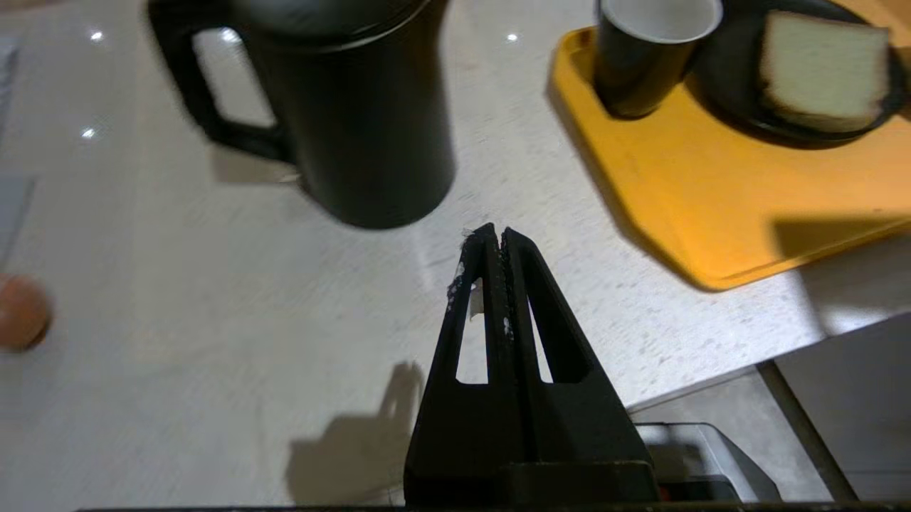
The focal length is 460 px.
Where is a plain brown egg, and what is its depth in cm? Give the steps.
Position in the image: (20, 311)
Opposite edges: (26, 276), (26, 349)
Size in pixels = 349 - 276 = 73 px
Actual size ≈ 5.4 cm
Depth = focal length × actual size / size in pixels = 460 × 5.4 / 73 = 34.0 cm
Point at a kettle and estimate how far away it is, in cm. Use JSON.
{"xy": [356, 106], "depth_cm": 26.6}
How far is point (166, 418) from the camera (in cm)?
32.1
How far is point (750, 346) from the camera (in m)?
0.338
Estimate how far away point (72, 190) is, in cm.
40.5
